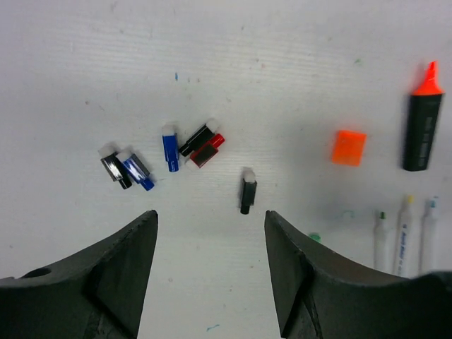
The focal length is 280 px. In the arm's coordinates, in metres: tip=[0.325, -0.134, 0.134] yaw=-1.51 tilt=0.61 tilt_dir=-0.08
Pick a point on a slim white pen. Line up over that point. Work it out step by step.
Slim white pen: pixel (427, 260)
Where the gripper would land: (208, 169)
Gap right in the image ≈ 0.246 m
Gap up in the image ≈ -0.112 m
Image right, in the arm's axes = (cos(yaw), sin(yaw)) = (cos(-1.51), sin(-1.51)) = (0.061, -0.998)
Image up, in the arm's axes = (-sin(yaw), cos(yaw)) = (0.998, 0.061)
Move = gap right × image right + gap up × image up = 0.246 × (0.061, -0.998) + (-0.112) × (0.998, 0.061) = (-0.097, -0.252) m
New position = tip + move = (0.325, -0.134) + (-0.097, -0.252) = (0.228, -0.386) m
Distance to move = √((-0.097)² + (-0.252)²) = 0.270 m
Lined up already (within 0.02 m)? 0.270 ≥ 0.02, so no
